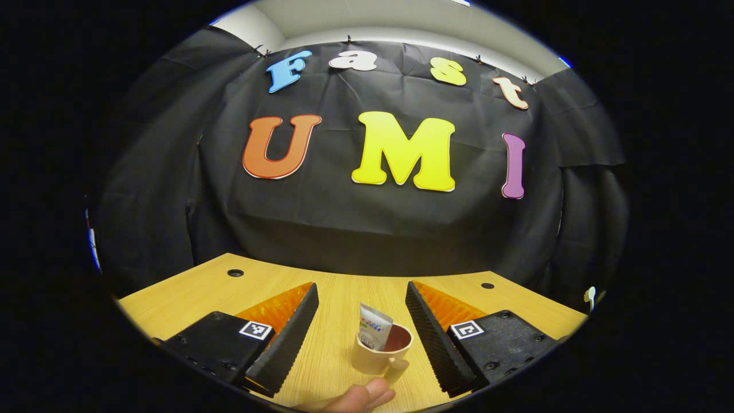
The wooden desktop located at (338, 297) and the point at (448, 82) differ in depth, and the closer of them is the wooden desktop located at (338, 297).
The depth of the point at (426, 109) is 54 cm.
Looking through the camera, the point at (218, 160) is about 49 cm away.
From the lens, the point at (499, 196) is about 55 cm away.
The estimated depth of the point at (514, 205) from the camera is 55 cm.
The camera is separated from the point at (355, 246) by 55 cm.
